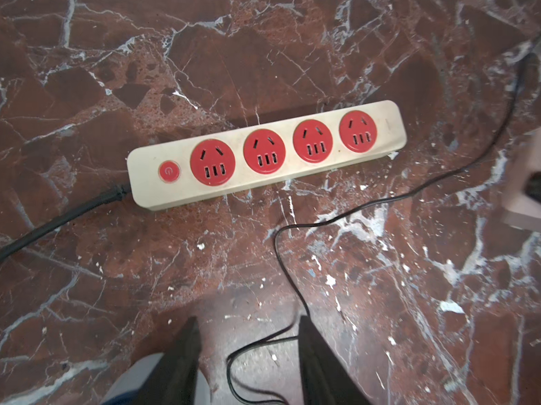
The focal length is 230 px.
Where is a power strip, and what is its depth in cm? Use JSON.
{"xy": [183, 171], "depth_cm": 18.8}
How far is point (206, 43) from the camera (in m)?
0.234
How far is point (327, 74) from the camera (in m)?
0.248
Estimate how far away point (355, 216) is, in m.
0.235
